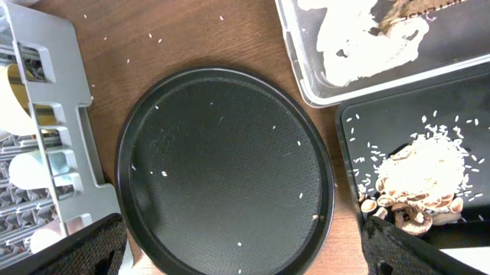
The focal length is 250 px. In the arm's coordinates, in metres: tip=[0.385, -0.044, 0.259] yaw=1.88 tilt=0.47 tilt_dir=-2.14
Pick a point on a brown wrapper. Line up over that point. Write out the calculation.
Brown wrapper: pixel (405, 11)
Where the gripper would land: (302, 150)
Offset right in the image ~ 0.108 m
Offset up in the image ~ 0.161 m
Image right, in the arm's axes = (cos(yaw), sin(yaw)) = (cos(1.88), sin(1.88)) = (-0.304, 0.953)
Image up, in the arm's axes = (-sin(yaw), cos(yaw)) = (-0.953, -0.304)
Move = offset right * image right + offset up * image up = 0.108 * (-0.304, 0.953) + 0.161 * (-0.953, -0.304) = (-0.186, 0.054) m
New position = tip + move = (0.385, -0.044) + (-0.186, 0.054) = (0.199, 0.010) m
Distance to move = sqrt((-0.186)**2 + 0.054**2) = 0.194 m
Lined up before moving (within 0.02 m)? 0.194 >= 0.02, so no
